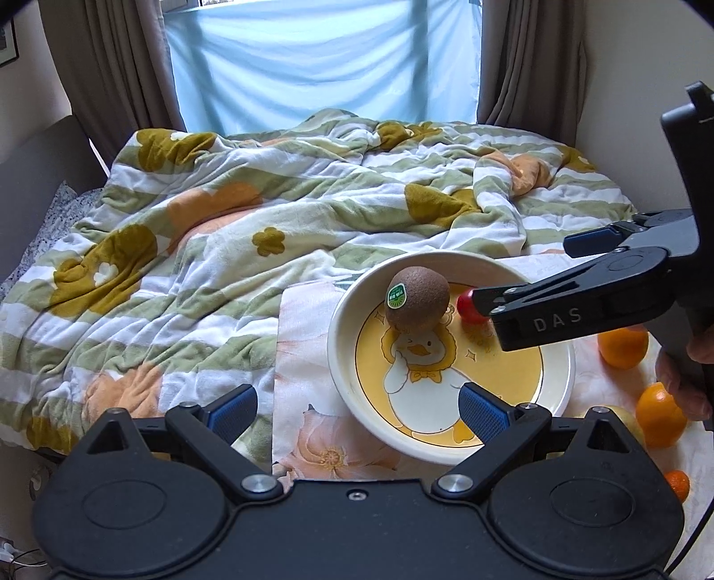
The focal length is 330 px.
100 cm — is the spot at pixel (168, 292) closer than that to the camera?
Yes.
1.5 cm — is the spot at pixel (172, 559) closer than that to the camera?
No.
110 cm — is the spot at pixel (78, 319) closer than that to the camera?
Yes.
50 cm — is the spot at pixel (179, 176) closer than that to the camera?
No.
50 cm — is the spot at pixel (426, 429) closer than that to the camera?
Yes.
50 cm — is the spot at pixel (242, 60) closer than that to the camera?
No.
